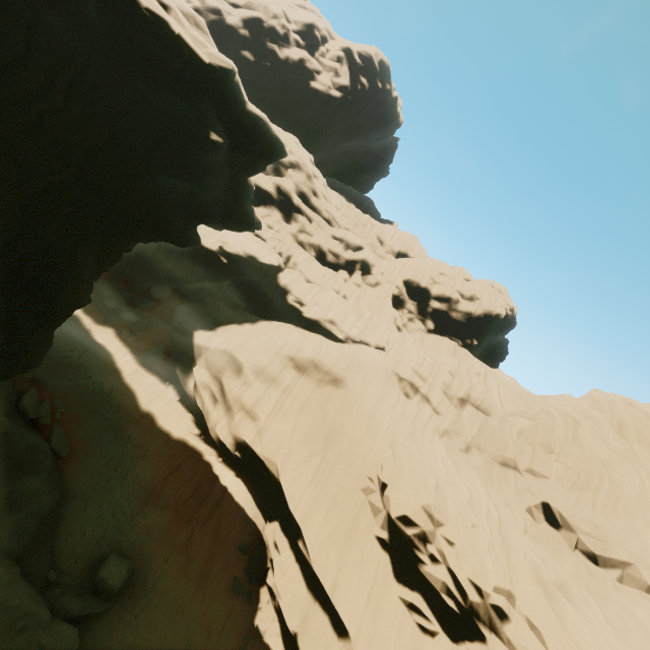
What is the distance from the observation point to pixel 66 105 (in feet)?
33.8

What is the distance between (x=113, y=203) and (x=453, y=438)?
23.0 meters

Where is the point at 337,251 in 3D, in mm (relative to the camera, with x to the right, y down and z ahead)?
(1429, -8291, 36594)

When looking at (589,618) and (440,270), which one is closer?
(589,618)

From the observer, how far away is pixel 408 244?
4916cm

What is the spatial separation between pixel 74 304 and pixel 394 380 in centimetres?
1949

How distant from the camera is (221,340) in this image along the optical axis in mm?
23562

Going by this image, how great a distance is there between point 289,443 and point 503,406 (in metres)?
17.2

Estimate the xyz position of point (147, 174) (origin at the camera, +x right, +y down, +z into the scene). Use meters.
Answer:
(-6.61, -5.63, 12.12)

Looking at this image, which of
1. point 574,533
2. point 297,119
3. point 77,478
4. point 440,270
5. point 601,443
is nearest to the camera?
point 77,478

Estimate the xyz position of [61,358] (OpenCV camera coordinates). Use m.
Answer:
(-16.36, 2.05, 20.17)

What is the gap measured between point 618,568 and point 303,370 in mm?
19638

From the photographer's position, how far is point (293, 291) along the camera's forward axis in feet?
98.0

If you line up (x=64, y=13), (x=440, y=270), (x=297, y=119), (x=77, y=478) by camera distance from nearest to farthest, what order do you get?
(x=64, y=13) < (x=77, y=478) < (x=440, y=270) < (x=297, y=119)

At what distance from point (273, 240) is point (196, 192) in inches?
821

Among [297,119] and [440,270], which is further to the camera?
[297,119]

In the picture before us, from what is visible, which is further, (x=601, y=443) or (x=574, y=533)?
(x=601, y=443)

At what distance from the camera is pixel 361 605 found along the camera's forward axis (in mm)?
14961

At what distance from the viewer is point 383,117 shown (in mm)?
62594

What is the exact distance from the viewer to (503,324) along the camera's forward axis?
44406mm

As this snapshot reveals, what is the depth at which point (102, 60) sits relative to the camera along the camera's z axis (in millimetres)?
9898

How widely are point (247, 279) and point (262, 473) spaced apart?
729 inches

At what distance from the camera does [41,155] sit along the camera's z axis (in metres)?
10.2
